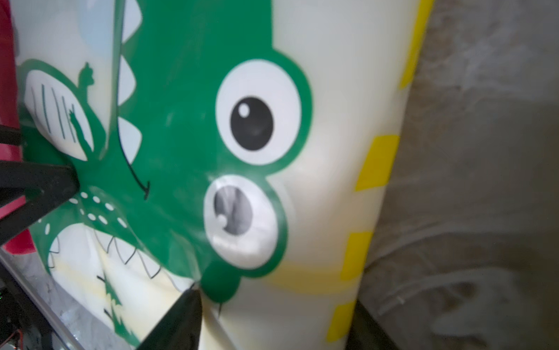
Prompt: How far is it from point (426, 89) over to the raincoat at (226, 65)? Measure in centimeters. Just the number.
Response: 6.3

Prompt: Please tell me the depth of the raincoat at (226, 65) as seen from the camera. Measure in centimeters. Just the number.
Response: 6.1

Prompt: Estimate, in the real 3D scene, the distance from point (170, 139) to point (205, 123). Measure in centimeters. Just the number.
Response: 1.7

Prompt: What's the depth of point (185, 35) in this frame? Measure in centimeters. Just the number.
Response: 6.5

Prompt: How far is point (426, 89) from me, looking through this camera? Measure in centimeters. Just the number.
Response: 7.7

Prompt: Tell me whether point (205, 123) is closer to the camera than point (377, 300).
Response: yes

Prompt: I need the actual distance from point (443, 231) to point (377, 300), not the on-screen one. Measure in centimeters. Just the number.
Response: 3.5

